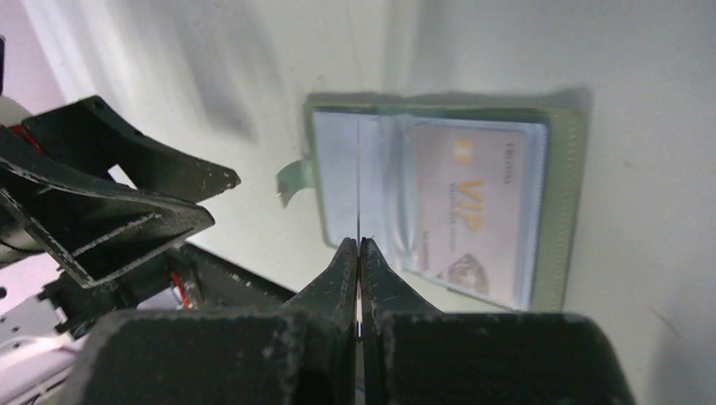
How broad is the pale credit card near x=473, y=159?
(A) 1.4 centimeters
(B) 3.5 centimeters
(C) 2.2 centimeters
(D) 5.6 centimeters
(D)
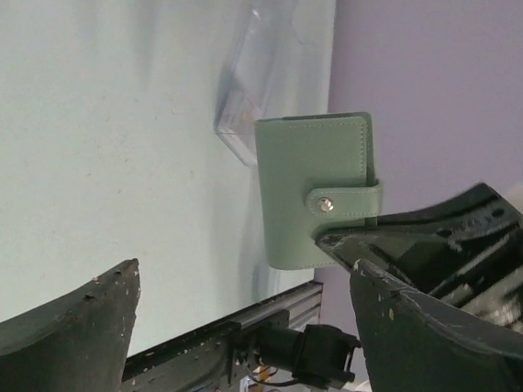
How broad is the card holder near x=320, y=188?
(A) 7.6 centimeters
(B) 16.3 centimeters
(A)
